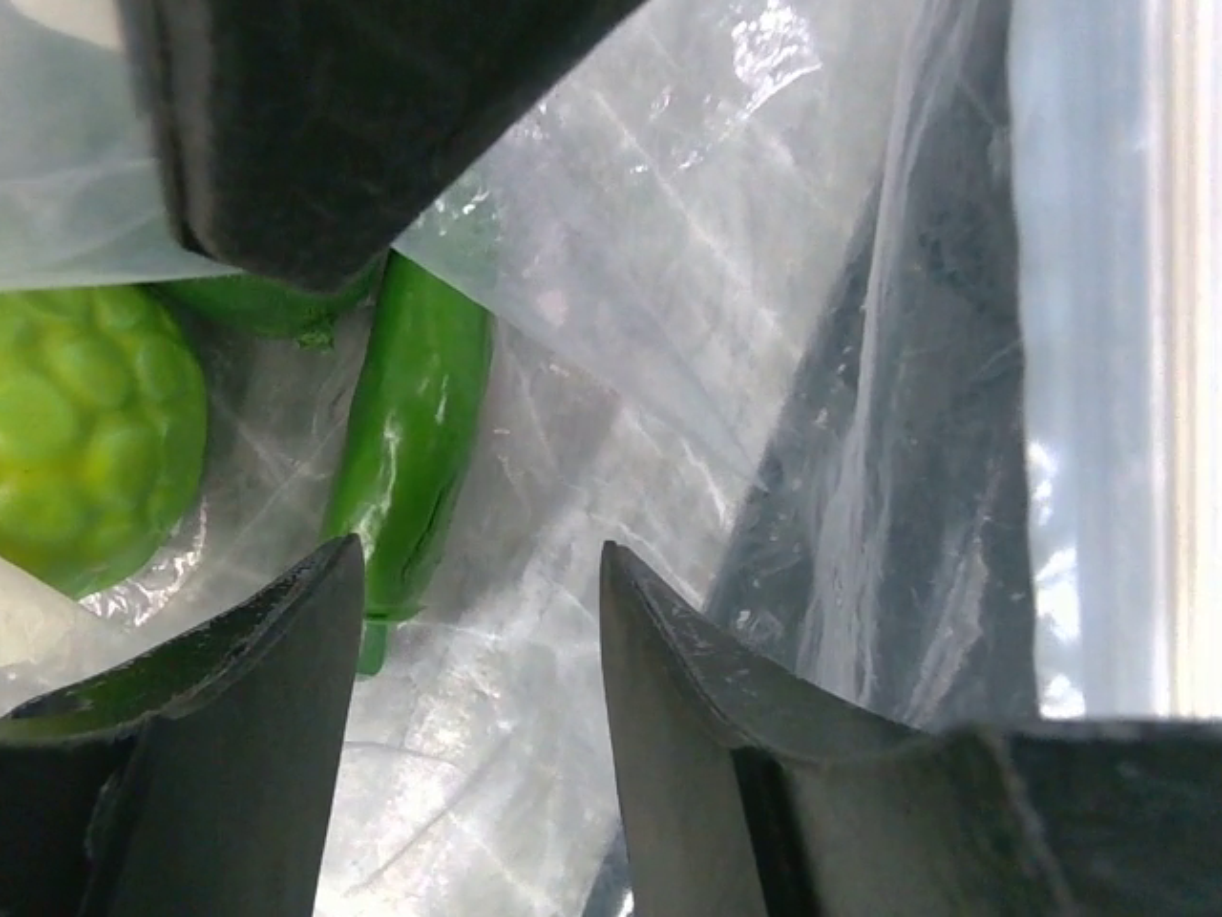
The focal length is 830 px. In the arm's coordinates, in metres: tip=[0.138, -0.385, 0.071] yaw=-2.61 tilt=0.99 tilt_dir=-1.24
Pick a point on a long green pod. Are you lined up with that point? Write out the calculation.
Long green pod: pixel (415, 430)
Spot straight below the gripper: (439, 552)
Error right in the picture: about -0.008 m
Error up in the picture: about 0.027 m
Picture right, in the arm's axes = (cos(yaw), sin(yaw)) = (cos(-2.61), sin(-2.61)) = (-0.862, -0.507)
Picture up, in the arm's axes = (-sin(yaw), cos(yaw)) = (0.507, -0.862)
Move = error right * picture right + error up * picture up = -0.008 * (-0.862, -0.507) + 0.027 * (0.507, -0.862) = (0.021, -0.019) m
Target = tip + move = (0.138, -0.385) + (0.021, -0.019) = (0.159, -0.404) m
Length of the move = sqrt(0.021^2 + (-0.019)^2) = 0.028 m
Lined up (within 0.02 m)? 0.028 >= 0.02, so no
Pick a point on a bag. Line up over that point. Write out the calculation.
Bag: pixel (701, 249)
Spot straight below the gripper: (439, 552)
Error right in the picture: about 0.075 m
Error up in the picture: about 0.082 m
Picture right, in the arm's axes = (cos(yaw), sin(yaw)) = (cos(-2.61), sin(-2.61)) = (-0.862, -0.507)
Picture up, in the arm's axes = (-sin(yaw), cos(yaw)) = (0.507, -0.862)
Move = error right * picture right + error up * picture up = 0.075 * (-0.862, -0.507) + 0.082 * (0.507, -0.862) = (-0.023, -0.109) m
Target = tip + move = (0.138, -0.385) + (-0.023, -0.109) = (0.115, -0.494) m
Length of the move = sqrt((-0.023)^2 + (-0.109)^2) = 0.111 m
Lined up already (within 0.02 m)? 0.111 >= 0.02, so no
